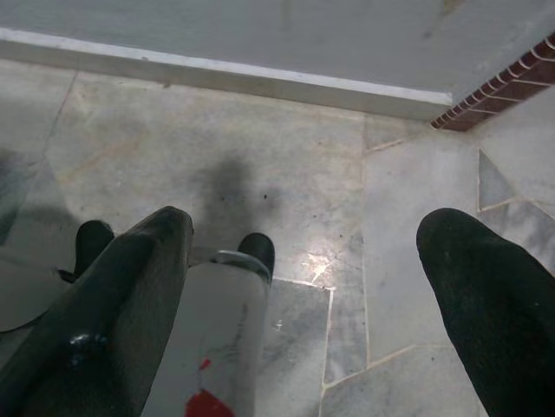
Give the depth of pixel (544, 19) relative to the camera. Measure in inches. approximately 14.1in
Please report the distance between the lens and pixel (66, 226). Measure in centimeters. approximately 65.7cm
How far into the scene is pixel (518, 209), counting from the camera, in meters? approximately 0.627m
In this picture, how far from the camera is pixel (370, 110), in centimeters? approximately 63.6cm
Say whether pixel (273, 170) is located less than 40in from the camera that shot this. yes
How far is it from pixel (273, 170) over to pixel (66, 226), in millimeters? approximately 399mm
